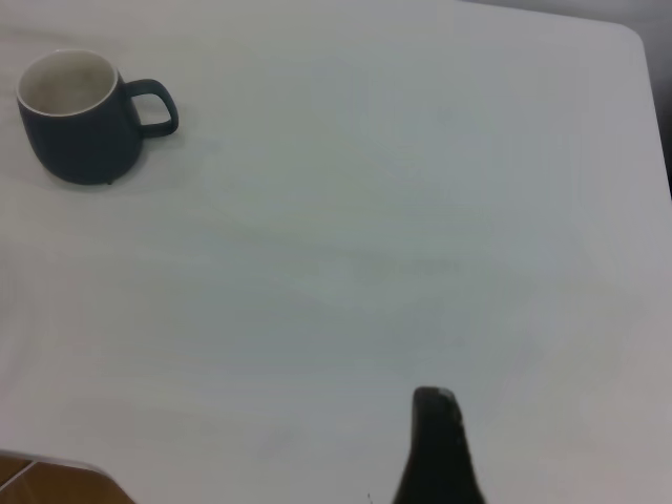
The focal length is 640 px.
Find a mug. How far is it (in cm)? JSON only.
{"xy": [79, 116], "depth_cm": 49.6}
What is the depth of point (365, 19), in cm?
69.2
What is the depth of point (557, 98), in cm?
64.2
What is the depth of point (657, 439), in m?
0.47
